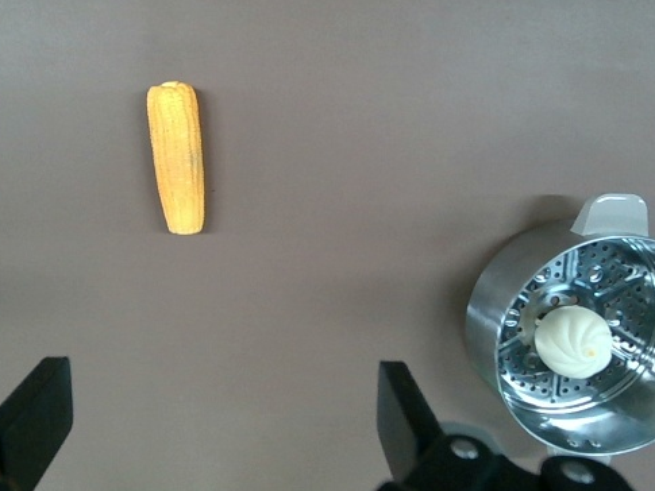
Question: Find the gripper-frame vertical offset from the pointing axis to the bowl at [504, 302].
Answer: down: 4 in

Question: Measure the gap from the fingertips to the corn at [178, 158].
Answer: about 15 in

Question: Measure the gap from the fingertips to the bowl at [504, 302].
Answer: about 17 in

